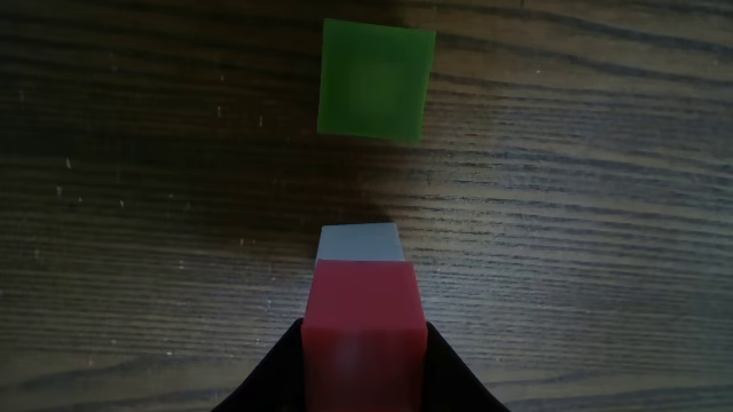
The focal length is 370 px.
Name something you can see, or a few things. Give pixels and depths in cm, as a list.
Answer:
- red cube (363, 300): 8.5 cm
- grey block (360, 242): 11.7 cm
- green cube (375, 78): 8.8 cm

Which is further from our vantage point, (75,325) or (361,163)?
(75,325)

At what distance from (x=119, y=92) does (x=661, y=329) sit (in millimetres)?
214

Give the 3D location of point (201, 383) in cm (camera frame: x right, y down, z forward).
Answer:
(-6.5, 7.3, 15.3)

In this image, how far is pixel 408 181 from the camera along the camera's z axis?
124 mm

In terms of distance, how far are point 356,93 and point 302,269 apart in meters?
0.071

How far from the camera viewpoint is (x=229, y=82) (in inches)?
4.41

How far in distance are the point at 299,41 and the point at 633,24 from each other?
0.098 metres

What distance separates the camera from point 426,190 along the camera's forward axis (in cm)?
12.5

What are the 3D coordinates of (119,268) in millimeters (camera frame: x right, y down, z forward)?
(-86, 22, 133)

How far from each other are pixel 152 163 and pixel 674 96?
0.549 ft

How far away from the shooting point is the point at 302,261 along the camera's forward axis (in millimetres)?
134

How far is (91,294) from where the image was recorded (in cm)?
13.7

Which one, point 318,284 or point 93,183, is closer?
point 318,284

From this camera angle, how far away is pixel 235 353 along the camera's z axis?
147 mm

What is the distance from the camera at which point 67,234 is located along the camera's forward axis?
0.128m

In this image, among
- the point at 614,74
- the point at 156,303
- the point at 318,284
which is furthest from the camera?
the point at 156,303

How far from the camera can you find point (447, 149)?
0.120m
